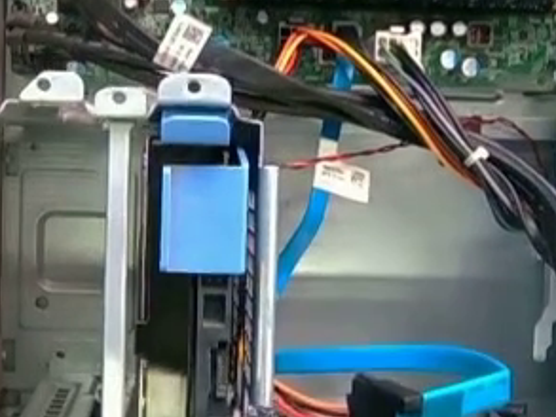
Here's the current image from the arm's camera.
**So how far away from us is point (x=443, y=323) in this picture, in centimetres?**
It's about 35.8 centimetres away.

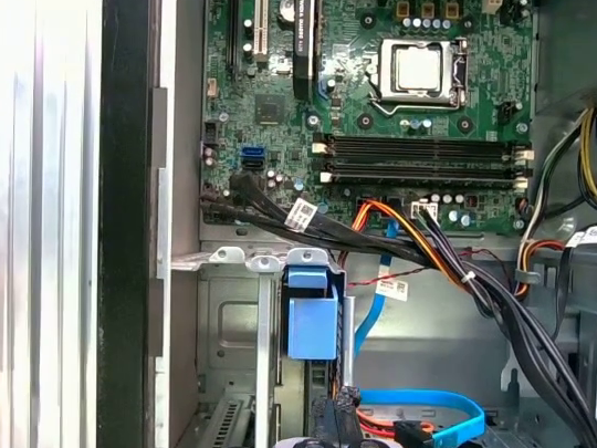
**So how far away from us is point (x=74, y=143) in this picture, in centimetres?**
It's about 34.7 centimetres away.

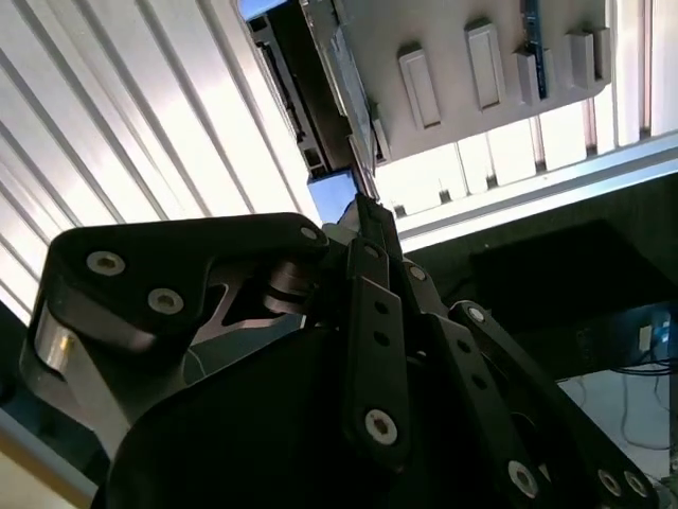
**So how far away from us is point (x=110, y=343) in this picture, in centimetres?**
It's about 7.4 centimetres away.

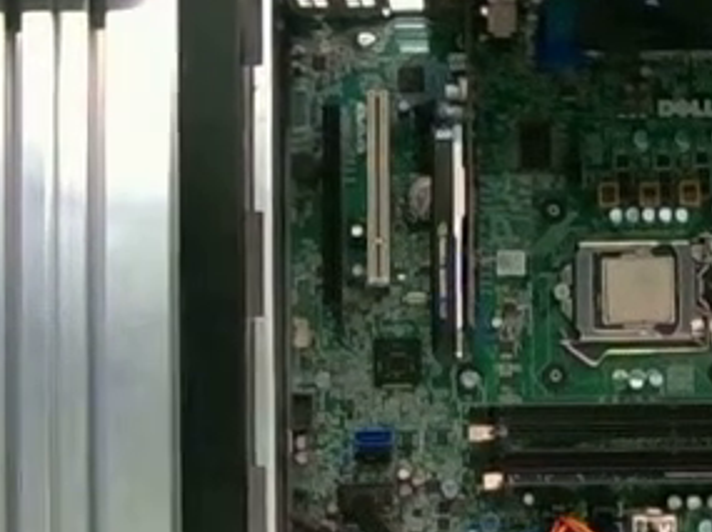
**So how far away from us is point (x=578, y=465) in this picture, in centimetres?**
It's about 42.3 centimetres away.

